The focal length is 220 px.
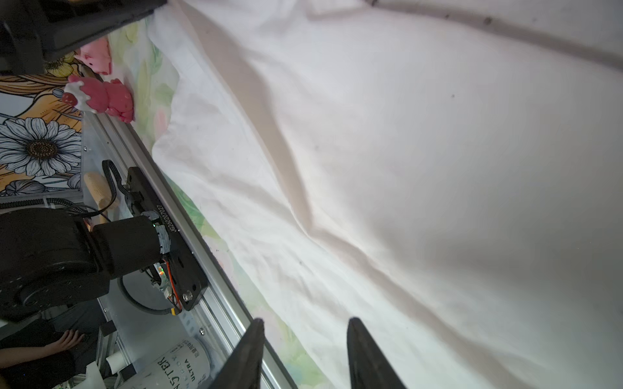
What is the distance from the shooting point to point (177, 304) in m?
0.304

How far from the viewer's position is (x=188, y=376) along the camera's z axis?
0.887 ft

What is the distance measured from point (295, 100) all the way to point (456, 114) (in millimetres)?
95

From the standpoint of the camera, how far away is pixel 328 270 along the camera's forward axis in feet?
0.532

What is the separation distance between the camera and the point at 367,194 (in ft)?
0.444

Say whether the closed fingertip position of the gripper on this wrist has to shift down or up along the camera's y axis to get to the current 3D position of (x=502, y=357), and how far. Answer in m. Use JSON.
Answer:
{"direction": "down", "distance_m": 0.024}

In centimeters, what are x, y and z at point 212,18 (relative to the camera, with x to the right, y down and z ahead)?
(-7.6, -14.1, 17.7)

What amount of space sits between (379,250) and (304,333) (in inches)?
4.18

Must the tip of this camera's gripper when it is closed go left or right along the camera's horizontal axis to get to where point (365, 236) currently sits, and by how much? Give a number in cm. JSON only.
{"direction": "right", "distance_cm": 3.9}

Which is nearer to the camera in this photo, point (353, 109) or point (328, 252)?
point (353, 109)

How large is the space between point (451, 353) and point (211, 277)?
24.0cm

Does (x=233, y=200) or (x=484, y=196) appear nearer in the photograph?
(x=484, y=196)

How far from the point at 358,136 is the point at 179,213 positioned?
255mm

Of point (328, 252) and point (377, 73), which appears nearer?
point (377, 73)

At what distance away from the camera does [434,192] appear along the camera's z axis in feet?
0.381

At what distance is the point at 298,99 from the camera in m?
0.148

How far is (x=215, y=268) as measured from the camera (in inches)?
10.40

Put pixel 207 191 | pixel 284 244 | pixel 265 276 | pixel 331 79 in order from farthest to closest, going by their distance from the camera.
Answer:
pixel 207 191 → pixel 265 276 → pixel 284 244 → pixel 331 79

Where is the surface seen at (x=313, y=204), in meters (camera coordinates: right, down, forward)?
(0.005, 0.000, 0.158)

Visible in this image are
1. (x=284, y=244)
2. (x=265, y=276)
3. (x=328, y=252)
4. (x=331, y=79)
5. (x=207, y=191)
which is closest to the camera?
(x=331, y=79)

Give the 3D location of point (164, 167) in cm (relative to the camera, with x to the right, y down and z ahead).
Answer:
(-16.8, -4.1, 25.7)

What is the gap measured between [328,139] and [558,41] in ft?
0.335

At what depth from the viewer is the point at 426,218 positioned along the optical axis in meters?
0.121

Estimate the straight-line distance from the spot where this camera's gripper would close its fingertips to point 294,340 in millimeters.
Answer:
126

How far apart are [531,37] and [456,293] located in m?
0.114

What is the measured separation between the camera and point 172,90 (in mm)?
237

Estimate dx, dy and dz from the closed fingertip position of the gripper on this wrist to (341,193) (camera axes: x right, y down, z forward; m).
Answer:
(0.024, -0.057, 0.050)
